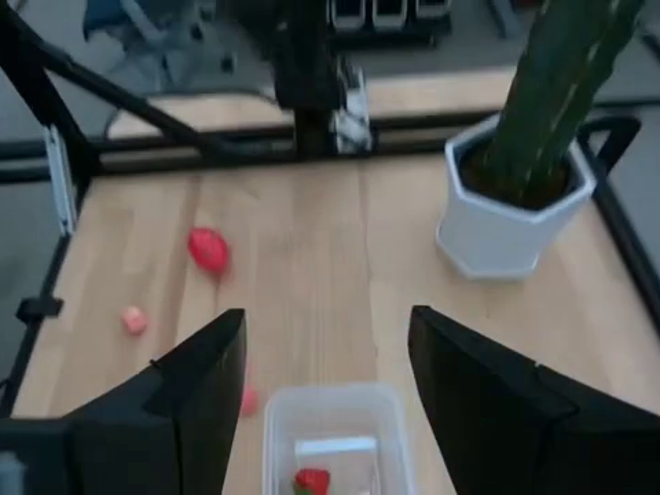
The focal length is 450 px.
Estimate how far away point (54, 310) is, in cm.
57.5
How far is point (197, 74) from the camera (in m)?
2.285
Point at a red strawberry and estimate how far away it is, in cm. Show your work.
Pixel: (206, 245)
Endpoints: (208, 228), (208, 271)
Span in the image = 271 − 228 = 43 px
True span ≈ 5.4 cm
Depth = focal length × true span ÷ span in the image = 450 × 5.4 ÷ 43 = 56.5 cm
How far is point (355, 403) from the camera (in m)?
0.421
